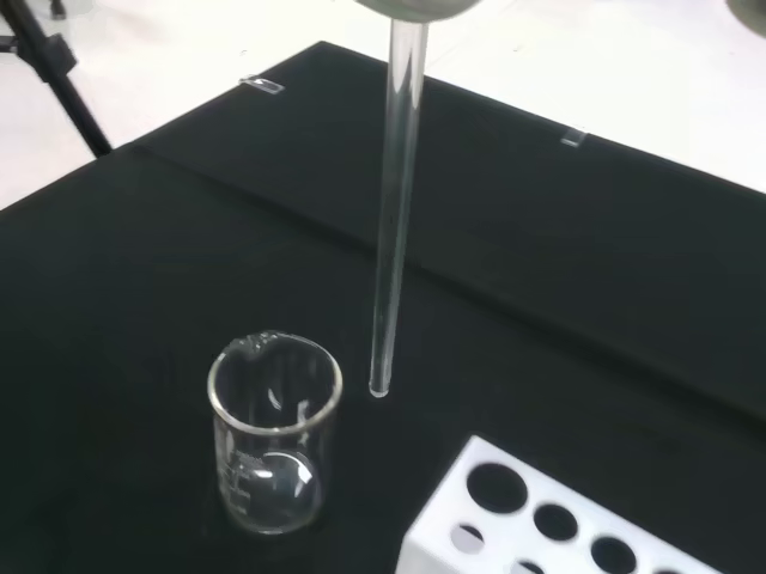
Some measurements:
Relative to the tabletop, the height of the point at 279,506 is 2.5 centimetres.
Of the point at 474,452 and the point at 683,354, the point at 474,452 is higher.
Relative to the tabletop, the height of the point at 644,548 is 8.1 centimetres.
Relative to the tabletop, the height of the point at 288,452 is 7.7 centimetres.
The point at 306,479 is 4.4 centimetres above the tabletop.
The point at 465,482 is 8.6 centimetres above the tabletop.
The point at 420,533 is 8.6 centimetres above the tabletop.
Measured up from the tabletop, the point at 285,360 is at 8.6 centimetres.
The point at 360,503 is 0.0 centimetres above the tabletop.
